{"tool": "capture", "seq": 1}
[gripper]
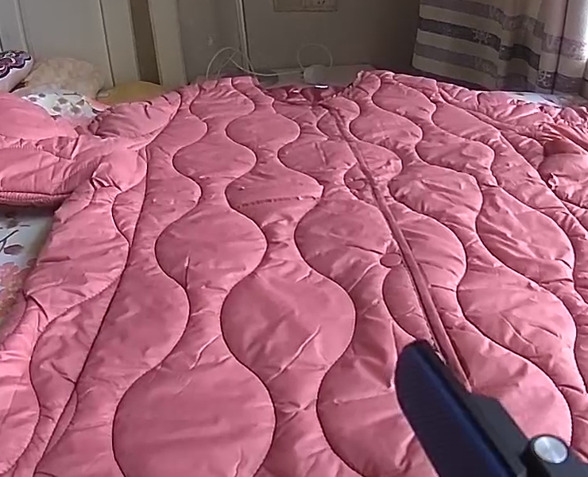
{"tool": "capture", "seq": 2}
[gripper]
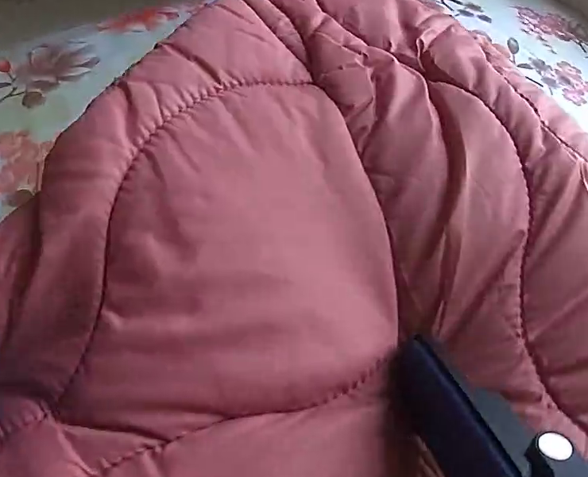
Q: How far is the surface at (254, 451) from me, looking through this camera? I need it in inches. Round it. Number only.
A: 3
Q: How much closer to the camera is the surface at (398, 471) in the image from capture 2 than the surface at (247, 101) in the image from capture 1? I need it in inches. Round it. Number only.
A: 19
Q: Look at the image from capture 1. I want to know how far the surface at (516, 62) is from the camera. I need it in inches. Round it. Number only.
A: 33
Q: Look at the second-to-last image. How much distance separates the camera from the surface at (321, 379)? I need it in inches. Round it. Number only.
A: 9
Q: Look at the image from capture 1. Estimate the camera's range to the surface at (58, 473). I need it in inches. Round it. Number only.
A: 7
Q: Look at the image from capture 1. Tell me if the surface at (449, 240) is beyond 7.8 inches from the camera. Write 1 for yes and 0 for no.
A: 1
